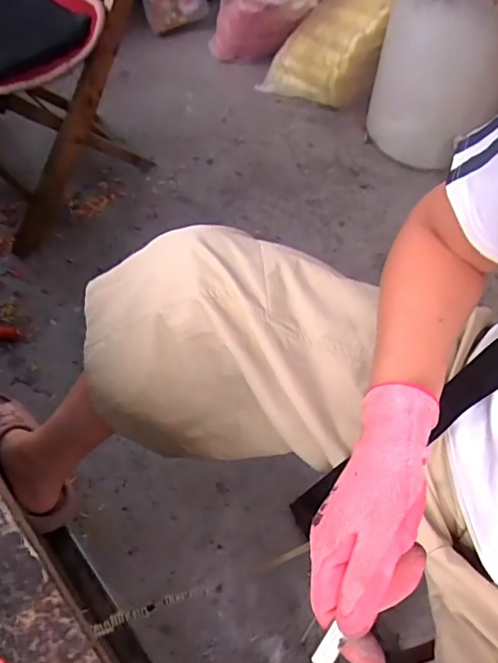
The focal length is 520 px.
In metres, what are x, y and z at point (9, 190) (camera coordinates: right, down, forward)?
(-0.544, -0.317, 1.195)

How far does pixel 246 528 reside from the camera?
867mm

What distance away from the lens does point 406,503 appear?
0.284 meters

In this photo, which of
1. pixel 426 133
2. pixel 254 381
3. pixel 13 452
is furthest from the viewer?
pixel 426 133

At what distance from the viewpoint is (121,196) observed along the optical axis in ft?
4.182

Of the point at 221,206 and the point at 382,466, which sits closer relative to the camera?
the point at 382,466

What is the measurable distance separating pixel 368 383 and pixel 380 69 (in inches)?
40.37

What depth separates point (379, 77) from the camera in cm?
127.8

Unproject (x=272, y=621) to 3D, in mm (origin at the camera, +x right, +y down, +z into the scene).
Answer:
(38, 459, 784)

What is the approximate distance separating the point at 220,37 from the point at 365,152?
48.8 cm

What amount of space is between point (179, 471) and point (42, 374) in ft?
1.114

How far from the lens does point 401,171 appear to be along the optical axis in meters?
1.355

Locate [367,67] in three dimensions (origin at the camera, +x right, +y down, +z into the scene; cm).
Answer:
(30.2, -66.6, 137.8)

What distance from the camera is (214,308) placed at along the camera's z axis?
50.7 cm

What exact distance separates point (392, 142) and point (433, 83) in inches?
5.65

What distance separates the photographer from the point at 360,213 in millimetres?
1279

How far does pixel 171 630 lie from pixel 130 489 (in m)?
0.242

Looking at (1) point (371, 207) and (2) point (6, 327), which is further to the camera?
(1) point (371, 207)

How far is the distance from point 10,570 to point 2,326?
0.827 m

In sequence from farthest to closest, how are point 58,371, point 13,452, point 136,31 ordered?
point 136,31 → point 58,371 → point 13,452

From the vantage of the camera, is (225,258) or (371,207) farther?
(371,207)

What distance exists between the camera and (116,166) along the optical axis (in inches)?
48.96

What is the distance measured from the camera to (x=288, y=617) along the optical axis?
791mm
